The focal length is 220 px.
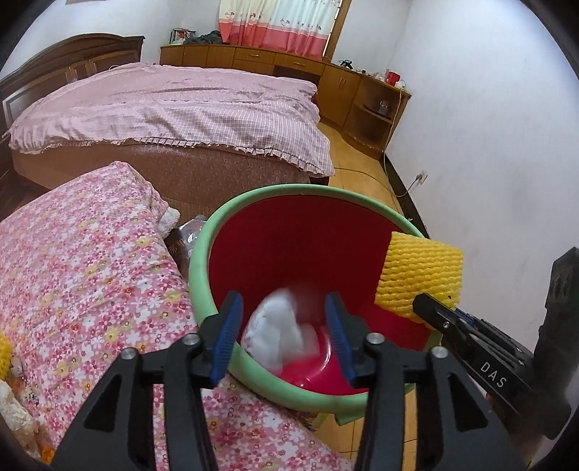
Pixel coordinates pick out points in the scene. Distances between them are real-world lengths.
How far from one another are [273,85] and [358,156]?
118.0 centimetres

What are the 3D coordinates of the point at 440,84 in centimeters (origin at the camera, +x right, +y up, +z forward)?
(116.7, 117.8, 106.4)

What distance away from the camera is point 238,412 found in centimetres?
10.7

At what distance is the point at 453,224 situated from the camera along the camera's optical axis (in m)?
0.957

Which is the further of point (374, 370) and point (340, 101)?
point (340, 101)

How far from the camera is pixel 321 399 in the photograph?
10.8 centimetres

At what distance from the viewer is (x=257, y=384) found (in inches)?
4.39

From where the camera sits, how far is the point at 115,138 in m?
0.504

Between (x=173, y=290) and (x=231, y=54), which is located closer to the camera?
(x=173, y=290)

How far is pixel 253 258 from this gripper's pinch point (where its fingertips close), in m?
0.137

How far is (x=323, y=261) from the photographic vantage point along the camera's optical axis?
1.037ft

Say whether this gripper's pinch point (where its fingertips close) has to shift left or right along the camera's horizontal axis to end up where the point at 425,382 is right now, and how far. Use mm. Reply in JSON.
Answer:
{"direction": "right", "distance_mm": 51}

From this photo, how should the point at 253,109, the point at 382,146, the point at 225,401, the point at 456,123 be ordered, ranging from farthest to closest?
the point at 382,146, the point at 456,123, the point at 253,109, the point at 225,401

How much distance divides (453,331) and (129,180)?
369 millimetres

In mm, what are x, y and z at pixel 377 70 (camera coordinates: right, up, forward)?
(1196, 2229, 2115)

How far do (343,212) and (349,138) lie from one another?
7.340ft

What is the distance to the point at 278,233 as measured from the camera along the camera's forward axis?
0.907 ft

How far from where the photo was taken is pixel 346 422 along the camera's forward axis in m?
0.116

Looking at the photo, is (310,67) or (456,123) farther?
(310,67)

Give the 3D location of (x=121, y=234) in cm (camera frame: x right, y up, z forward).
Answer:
(-15.8, 0.5, 17.1)

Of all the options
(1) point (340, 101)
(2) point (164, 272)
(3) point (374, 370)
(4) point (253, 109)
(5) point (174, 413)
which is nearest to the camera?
(5) point (174, 413)

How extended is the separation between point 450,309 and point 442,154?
1449 millimetres

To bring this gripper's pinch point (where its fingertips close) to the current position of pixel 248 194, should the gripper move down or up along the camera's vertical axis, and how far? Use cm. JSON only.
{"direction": "up", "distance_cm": 8.1}

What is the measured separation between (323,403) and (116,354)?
14.2 cm

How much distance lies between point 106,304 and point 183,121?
604 millimetres

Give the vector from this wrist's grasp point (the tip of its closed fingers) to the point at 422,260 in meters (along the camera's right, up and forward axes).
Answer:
(0.115, 0.017, 0.033)

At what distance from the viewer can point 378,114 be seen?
1.819 m
